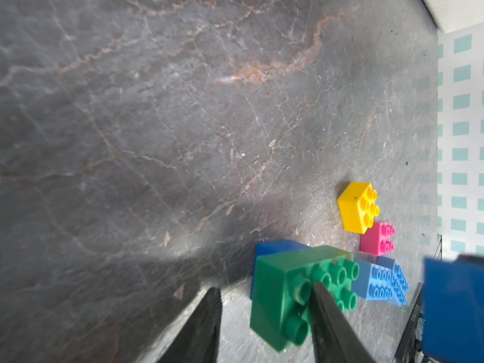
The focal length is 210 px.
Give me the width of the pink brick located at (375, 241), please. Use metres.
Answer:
around 0.033 m
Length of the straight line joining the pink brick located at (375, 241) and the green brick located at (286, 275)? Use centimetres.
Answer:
around 16.6 cm
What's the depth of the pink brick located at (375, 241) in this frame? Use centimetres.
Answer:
around 21.5 cm
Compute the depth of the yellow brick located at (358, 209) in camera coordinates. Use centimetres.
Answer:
around 17.8 cm
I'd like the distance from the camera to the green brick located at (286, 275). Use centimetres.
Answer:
around 8.8 cm
